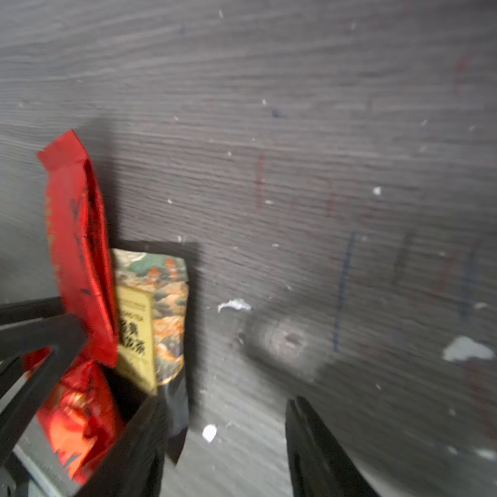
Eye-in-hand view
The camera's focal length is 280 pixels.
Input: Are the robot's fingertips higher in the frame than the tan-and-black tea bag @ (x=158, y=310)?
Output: No
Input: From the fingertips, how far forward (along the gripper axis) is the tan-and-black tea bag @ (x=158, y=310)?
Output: ~35 millimetres
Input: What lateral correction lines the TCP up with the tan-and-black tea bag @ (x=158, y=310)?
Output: Left 34 millimetres
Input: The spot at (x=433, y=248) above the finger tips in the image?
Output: Yes
